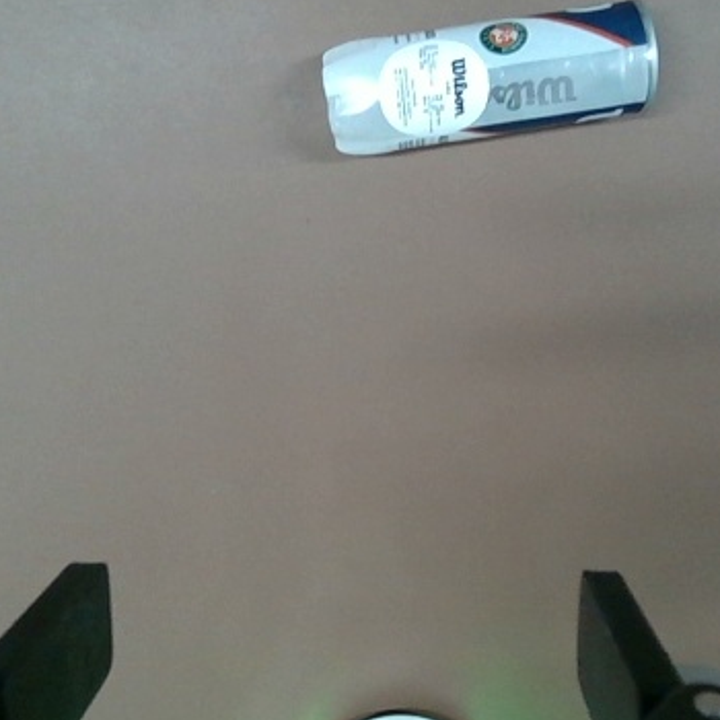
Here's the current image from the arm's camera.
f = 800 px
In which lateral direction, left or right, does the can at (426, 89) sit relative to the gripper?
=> Looks like right.
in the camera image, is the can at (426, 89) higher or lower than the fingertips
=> In the camera image, the can at (426, 89) appears higher than the fingertips.
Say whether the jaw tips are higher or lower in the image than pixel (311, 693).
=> In the image, the jaw tips appear higher than pixel (311, 693).
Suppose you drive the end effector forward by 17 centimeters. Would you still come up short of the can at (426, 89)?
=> Yep
